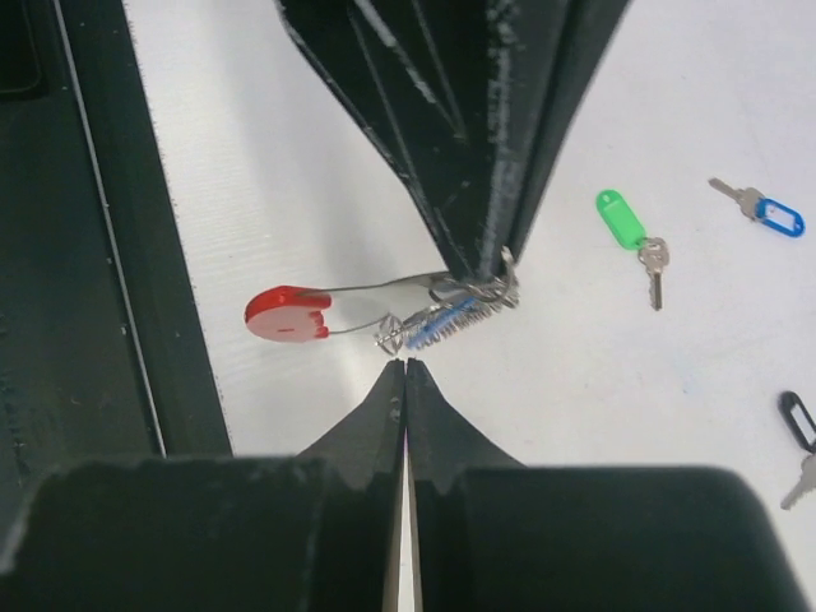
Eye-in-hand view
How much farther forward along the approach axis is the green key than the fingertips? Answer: Around 7.7 inches.
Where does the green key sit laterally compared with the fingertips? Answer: Right by 6.0 inches.
